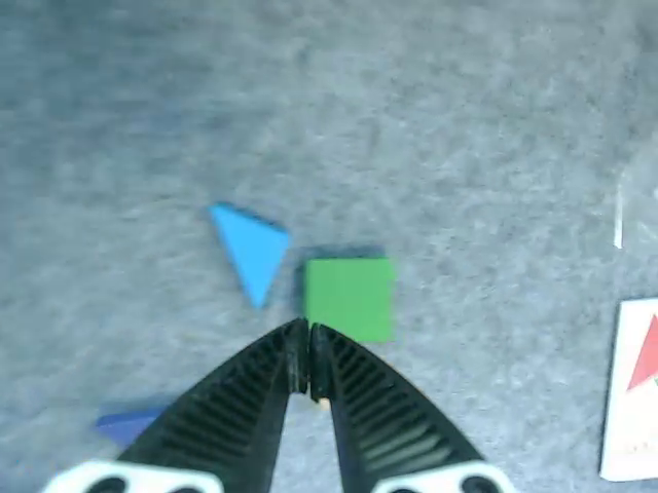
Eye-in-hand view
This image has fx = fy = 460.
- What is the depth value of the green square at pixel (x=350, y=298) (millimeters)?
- I'd say 197 mm.
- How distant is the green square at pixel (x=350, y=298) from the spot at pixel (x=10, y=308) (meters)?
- Somewhere around 0.147 m.
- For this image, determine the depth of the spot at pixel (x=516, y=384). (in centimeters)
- The camera is 22.8 cm from the spot at pixel (x=516, y=384).
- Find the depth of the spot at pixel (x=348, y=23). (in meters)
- It's roughly 0.186 m from the lens.
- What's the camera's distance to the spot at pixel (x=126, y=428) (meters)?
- Roughly 0.209 m.
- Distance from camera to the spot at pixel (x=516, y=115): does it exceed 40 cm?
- nope
